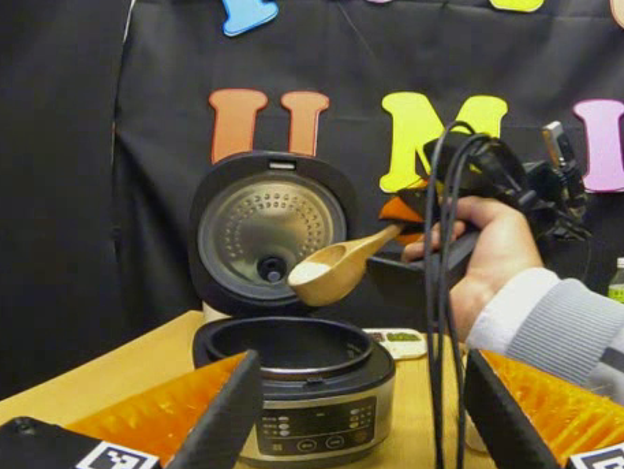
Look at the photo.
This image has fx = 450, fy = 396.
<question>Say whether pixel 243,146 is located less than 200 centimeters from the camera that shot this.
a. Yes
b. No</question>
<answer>a. Yes</answer>
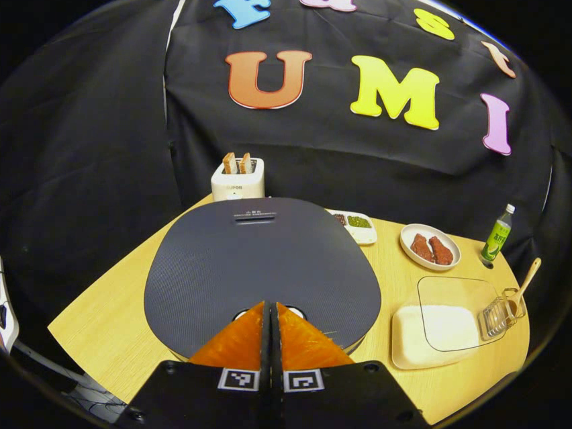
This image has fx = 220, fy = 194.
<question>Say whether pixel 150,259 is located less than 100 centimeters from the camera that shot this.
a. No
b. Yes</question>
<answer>b. Yes</answer>
